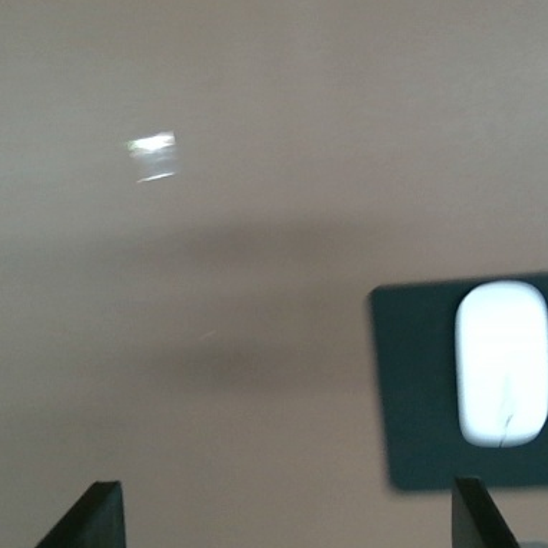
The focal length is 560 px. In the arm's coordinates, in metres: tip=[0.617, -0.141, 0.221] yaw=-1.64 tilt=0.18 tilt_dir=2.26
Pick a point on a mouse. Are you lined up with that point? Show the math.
Mouse: at (501, 316)
Where the gripper would land: (354, 298)
Offset right in the picture ≈ 0.100 m
Offset up in the picture ≈ -0.010 m
Picture right, in the arm's axes = (cos(yaw), sin(yaw)) = (cos(-1.64), sin(-1.64)) = (-0.069, -0.998)
Picture up, in the arm's axes = (-sin(yaw), cos(yaw)) = (0.998, -0.069)
Move = offset right × picture right + offset up × picture up = 0.100 × (-0.069, -0.998) + (-0.010) × (0.998, -0.069) = (-0.017, -0.099) m
New position = tip + move = (0.617, -0.141) + (-0.017, -0.099) = (0.600, -0.240) m
Distance to move = √((-0.017)² + (-0.099)²) = 0.100 m
Lined up (within 0.02 m)? 0.100 ≥ 0.02, so no
